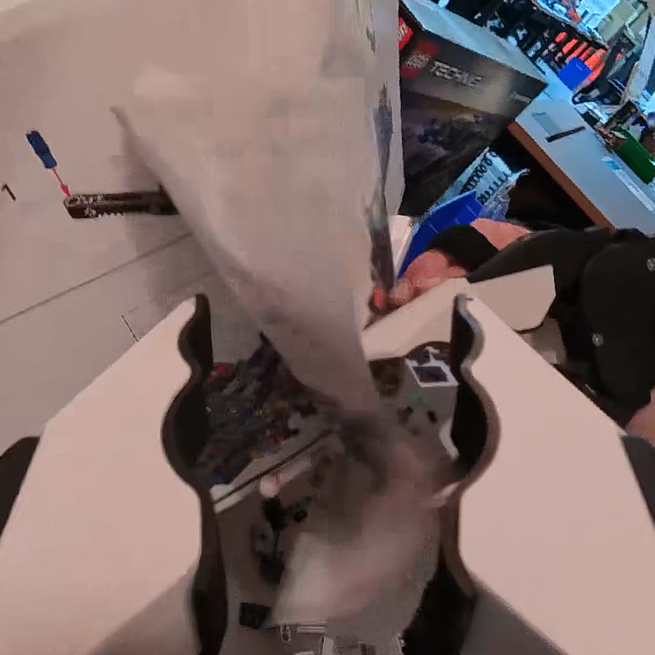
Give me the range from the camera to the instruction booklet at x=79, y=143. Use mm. Around 188 mm
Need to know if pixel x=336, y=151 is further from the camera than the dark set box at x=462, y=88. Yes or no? No
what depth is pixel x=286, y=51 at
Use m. Around 0.211 m
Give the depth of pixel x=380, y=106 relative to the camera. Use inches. Around 16.2 in
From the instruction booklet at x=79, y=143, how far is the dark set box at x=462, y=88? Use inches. Around 23.4 in
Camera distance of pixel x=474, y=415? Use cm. Around 10.0 cm
